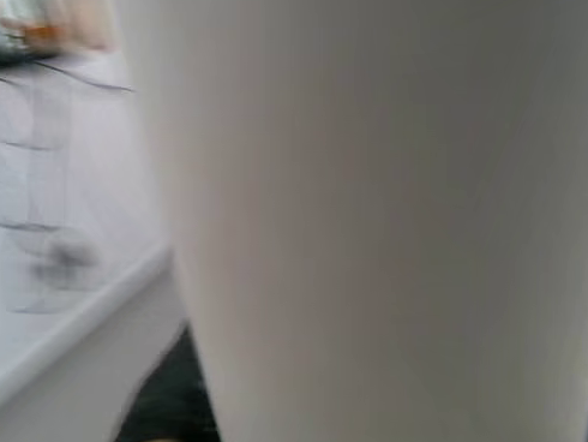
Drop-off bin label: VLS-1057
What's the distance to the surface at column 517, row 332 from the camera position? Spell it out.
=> Five centimetres.
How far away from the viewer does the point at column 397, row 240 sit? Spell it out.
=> Five centimetres.
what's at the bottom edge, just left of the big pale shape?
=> something dark, nearly black, too blurry to identify
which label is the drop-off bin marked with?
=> The drop-off bin is labelled VLS-1057.
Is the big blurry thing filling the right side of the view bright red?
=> No, it's a plain greyish beige, not bright red.
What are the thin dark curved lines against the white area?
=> look like wires or cables, blurred
